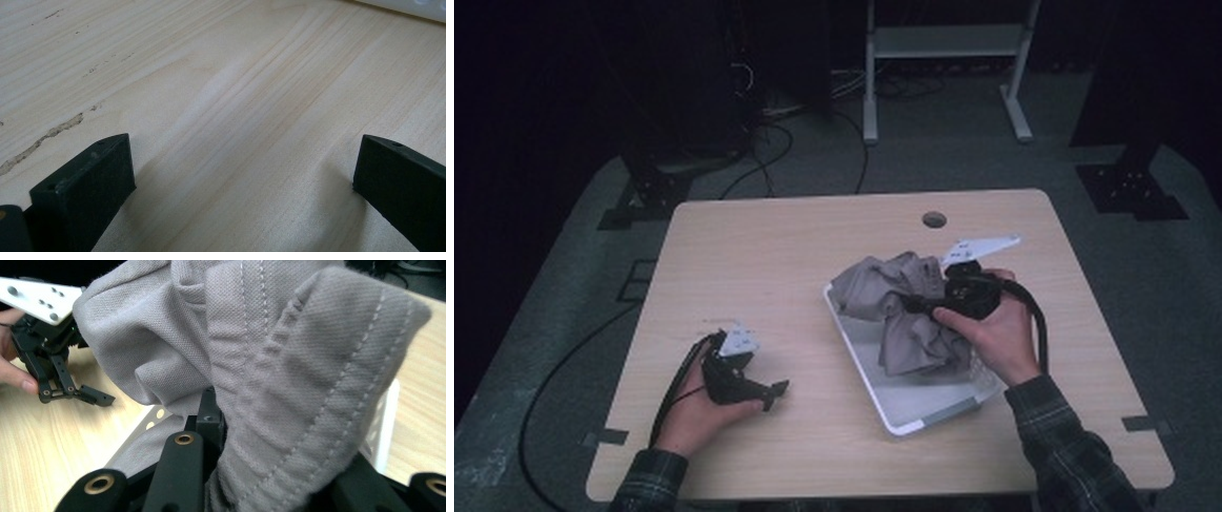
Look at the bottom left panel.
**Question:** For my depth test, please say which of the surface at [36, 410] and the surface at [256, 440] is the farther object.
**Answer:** the surface at [36, 410]

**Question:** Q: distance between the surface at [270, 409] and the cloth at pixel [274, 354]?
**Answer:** 1.5 cm

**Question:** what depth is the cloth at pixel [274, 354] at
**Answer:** 6.2 cm

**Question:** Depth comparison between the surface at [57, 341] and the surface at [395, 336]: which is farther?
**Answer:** the surface at [57, 341]

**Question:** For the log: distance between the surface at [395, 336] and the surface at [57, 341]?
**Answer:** 30.9 cm

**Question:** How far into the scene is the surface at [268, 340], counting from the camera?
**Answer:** 6.4 cm

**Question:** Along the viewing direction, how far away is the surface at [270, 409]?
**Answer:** 6.2 cm

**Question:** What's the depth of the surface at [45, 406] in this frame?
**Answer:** 30.8 cm

